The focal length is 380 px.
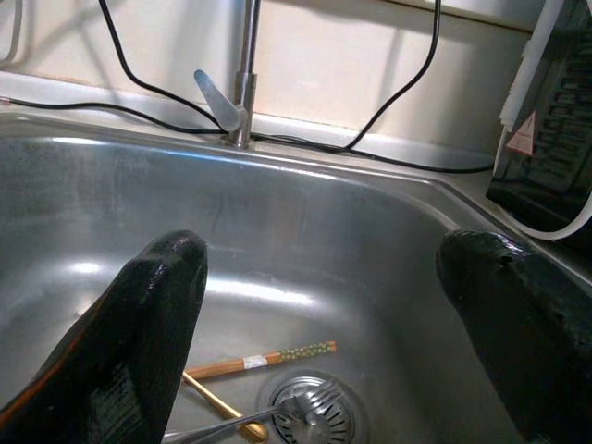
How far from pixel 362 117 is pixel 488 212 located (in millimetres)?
224

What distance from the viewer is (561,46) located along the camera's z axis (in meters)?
0.339

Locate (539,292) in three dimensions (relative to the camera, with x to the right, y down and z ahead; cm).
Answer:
(4.3, 1.3, 6.6)

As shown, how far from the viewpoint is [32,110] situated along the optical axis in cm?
43.4

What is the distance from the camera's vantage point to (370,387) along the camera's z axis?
0.372 meters

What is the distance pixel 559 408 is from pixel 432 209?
30.7cm

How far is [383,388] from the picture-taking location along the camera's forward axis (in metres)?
0.367

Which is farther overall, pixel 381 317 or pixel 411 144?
pixel 411 144

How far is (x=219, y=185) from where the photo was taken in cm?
39.2

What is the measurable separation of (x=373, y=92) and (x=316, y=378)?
0.371 meters

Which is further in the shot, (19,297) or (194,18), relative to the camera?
(194,18)

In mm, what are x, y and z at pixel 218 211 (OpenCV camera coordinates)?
(-85, -7, 403)

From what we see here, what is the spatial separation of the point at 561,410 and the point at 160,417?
0.070m

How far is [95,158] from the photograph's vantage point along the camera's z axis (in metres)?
0.369

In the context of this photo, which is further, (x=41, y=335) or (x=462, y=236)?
(x=41, y=335)

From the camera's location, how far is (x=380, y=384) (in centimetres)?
37.2

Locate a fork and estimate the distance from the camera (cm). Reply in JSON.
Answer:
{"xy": [278, 411], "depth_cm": 33.4}

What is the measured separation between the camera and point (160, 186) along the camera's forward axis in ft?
1.267
